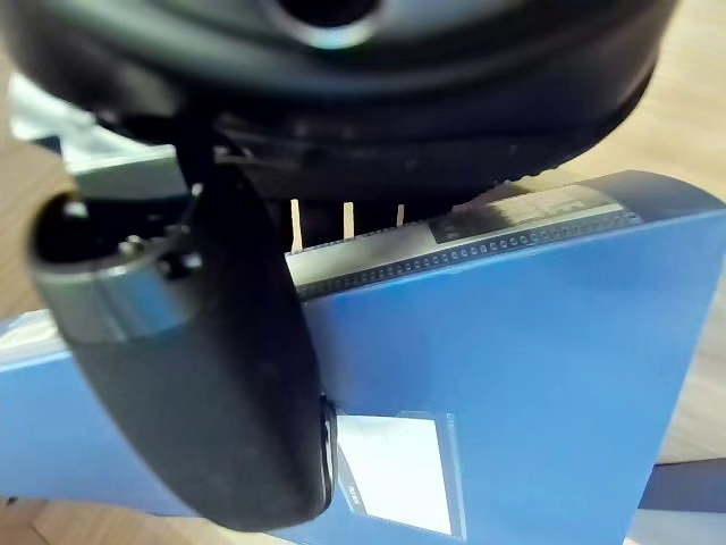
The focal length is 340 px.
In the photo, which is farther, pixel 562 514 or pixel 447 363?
pixel 562 514

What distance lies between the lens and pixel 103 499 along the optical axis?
125 mm

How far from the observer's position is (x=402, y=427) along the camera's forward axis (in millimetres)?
103

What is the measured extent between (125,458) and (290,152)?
0.120 m

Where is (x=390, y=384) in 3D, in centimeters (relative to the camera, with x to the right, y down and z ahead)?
(0.6, 2.9, 9.1)

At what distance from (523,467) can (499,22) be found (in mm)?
126

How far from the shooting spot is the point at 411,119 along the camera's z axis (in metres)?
0.052

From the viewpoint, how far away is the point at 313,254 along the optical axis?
8.6 centimetres

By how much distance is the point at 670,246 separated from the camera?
0.072m

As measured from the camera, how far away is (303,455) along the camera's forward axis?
0.070 metres

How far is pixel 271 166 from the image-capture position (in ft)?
0.188

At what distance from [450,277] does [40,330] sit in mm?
120

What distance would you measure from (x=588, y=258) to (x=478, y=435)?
64 mm

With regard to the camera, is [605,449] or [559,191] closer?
[559,191]

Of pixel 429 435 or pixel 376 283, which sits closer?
pixel 376 283

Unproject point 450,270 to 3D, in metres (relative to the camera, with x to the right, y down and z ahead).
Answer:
(0.018, -0.001, 0.074)

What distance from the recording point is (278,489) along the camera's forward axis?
7.1 centimetres

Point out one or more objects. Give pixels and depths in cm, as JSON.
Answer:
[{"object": "white label", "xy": [398, 472], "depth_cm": 11.7}]
